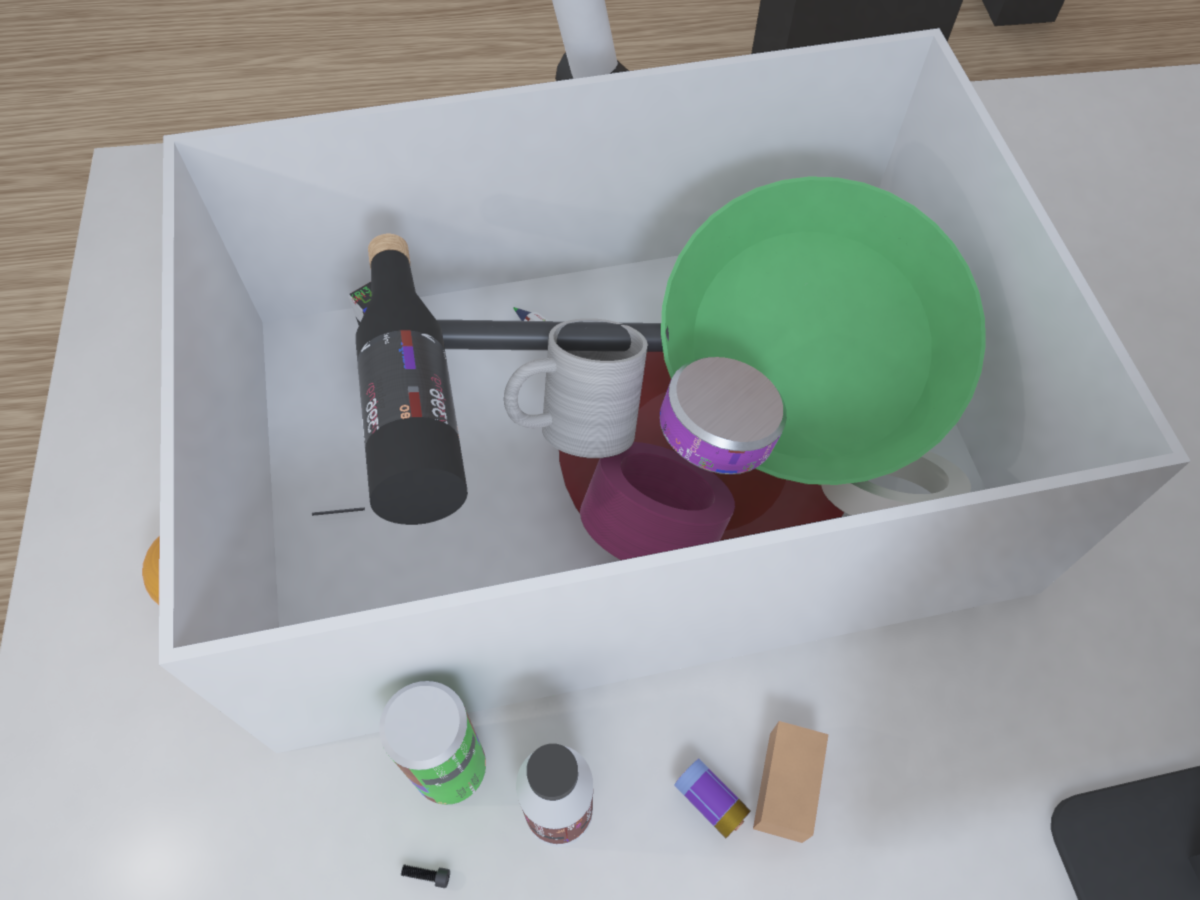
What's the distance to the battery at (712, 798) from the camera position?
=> 67 centimetres
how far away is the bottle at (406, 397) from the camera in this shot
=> 61 centimetres
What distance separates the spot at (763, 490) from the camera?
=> 80 centimetres
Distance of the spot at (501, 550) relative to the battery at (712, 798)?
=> 25 centimetres
